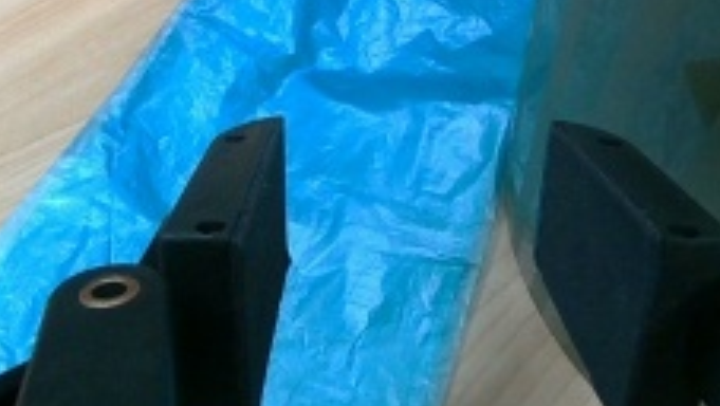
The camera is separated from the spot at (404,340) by 17.7 centimetres.
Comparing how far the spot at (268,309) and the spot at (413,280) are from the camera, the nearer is the spot at (268,309).
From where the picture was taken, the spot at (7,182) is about 19.9 centimetres away.
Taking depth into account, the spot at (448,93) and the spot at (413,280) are 6.5 centimetres apart.
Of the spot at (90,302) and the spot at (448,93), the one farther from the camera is the spot at (448,93).
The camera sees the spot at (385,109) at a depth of 21.2 centimetres.
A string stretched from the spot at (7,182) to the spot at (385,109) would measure 11.4 centimetres.
